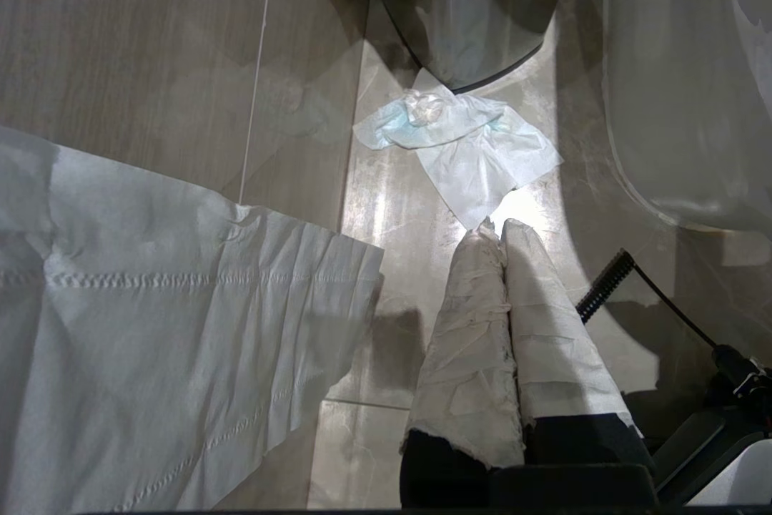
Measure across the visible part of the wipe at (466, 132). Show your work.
Real size ≈ 13.6 cm
Edges: (430, 178), (493, 100)
Apparent size = √((493 - 430)² + (178 - 100)²) = 100 px
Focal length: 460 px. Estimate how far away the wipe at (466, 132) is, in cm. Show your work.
Distance from the camera = focal length × real size / apparent size = 460 × 13.6 / 100 = 62.6 cm
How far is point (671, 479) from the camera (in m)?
0.40
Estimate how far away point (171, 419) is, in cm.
12.3
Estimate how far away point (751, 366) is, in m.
0.46
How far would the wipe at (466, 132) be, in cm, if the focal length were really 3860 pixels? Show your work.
Distance from the camera = focal length × real size / apparent size = 3860 × 13.6 / 100 = 525.0 cm
